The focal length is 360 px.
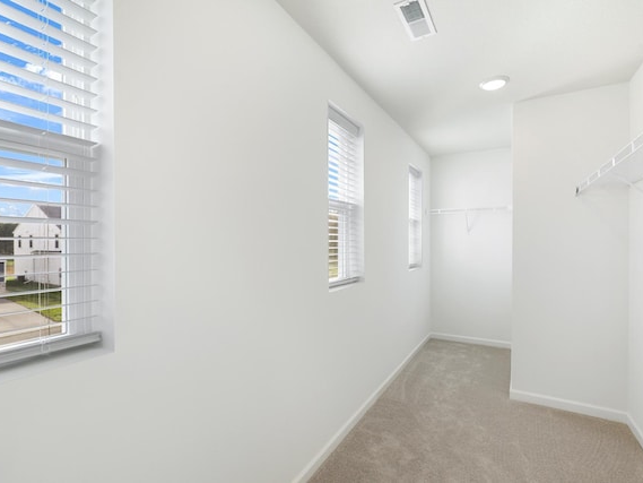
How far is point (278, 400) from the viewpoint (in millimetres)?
1820

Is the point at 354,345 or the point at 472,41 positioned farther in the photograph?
the point at 354,345

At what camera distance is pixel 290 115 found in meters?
1.94

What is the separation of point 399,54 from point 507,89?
1144 mm

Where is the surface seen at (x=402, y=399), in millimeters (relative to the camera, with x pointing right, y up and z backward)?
(696, -1358, -3090)

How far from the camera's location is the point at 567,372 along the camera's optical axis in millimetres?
2996

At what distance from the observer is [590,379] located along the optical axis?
292cm

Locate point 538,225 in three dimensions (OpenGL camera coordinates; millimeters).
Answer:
(1838, 135, -3090)

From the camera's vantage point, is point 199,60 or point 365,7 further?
point 365,7

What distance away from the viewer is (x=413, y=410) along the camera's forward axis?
2.91 metres

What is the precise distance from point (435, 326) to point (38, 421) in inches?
189

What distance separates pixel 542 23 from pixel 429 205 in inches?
121

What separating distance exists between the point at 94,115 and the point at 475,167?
15.1ft

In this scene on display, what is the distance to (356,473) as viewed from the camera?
211cm

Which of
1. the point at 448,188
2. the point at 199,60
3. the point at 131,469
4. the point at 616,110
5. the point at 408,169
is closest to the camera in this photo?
the point at 131,469

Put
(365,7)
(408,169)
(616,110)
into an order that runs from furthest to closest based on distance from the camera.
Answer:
(408,169), (616,110), (365,7)

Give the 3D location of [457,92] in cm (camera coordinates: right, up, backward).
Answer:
(109, 120, -291)

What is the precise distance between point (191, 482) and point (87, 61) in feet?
4.84

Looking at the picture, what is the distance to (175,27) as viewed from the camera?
1256 mm

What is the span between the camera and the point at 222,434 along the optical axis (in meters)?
1.46

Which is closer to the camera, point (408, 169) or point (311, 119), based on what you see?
point (311, 119)

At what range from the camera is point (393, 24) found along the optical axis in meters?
1.99

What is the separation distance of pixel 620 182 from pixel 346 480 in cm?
279
